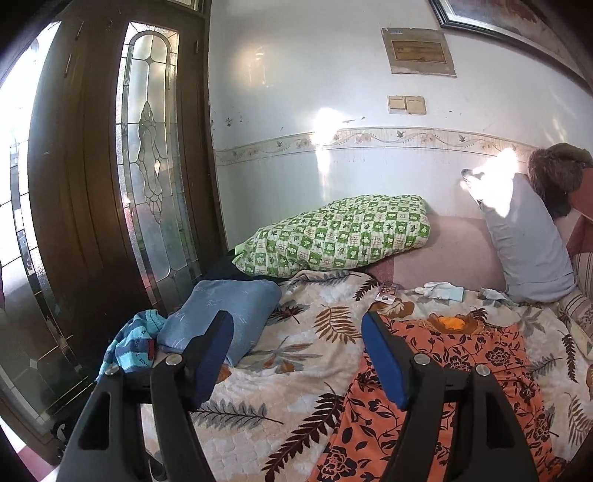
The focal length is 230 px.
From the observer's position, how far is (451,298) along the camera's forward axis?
23.99 inches

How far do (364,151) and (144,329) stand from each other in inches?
42.34

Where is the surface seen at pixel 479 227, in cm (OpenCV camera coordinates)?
(71.8, -10.7, 67.2)

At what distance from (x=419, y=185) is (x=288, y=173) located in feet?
2.142

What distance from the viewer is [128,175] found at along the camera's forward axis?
0.740 metres

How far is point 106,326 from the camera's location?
665 millimetres

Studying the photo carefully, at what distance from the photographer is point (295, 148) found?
41.96 inches

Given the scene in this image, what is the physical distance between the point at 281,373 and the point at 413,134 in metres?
1.036

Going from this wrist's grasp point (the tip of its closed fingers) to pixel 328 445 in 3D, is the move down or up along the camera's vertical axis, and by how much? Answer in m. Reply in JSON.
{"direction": "down", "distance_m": 0.265}

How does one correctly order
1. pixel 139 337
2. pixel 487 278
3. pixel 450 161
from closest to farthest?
pixel 139 337 < pixel 487 278 < pixel 450 161

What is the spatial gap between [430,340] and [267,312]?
17.19 inches

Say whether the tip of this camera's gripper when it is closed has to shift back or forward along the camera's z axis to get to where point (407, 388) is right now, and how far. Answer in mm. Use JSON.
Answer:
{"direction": "back", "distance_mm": 68}

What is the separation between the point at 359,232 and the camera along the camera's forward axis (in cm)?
70.9

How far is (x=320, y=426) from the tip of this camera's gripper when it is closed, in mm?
317

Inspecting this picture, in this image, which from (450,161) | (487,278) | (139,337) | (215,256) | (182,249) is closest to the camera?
(139,337)

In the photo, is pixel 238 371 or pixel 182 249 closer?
pixel 238 371

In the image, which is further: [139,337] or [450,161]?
[450,161]

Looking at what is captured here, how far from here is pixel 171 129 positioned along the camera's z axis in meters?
0.893

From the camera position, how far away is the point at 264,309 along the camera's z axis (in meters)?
0.609

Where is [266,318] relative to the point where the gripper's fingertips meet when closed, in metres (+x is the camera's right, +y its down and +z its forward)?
(-0.080, 0.139, 0.474)

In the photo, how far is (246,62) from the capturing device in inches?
37.87

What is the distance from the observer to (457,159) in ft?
2.495

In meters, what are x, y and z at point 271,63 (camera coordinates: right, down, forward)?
(-0.132, -1.058, 0.923)

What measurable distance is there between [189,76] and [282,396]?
1493 millimetres

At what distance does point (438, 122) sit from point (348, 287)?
839 millimetres

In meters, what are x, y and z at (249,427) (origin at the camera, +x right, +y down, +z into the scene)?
(-0.082, 0.302, 0.309)

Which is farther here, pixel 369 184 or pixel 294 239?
pixel 369 184
